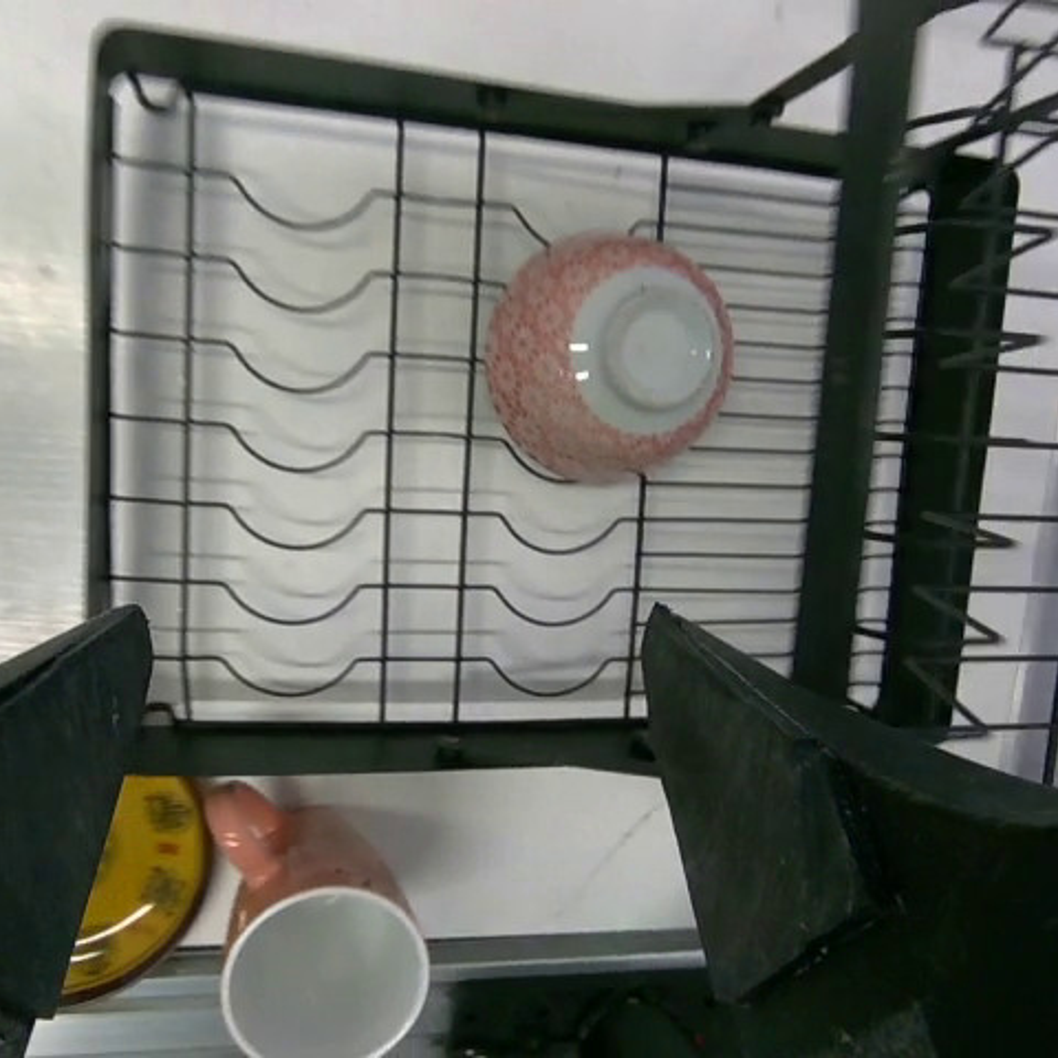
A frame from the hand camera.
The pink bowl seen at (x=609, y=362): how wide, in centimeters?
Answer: 10.5 centimeters
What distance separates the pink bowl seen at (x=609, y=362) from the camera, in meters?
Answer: 0.357 meters
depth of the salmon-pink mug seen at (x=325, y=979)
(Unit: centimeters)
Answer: 37.6 centimeters
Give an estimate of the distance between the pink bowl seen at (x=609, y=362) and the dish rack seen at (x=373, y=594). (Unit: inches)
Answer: 5.9 inches
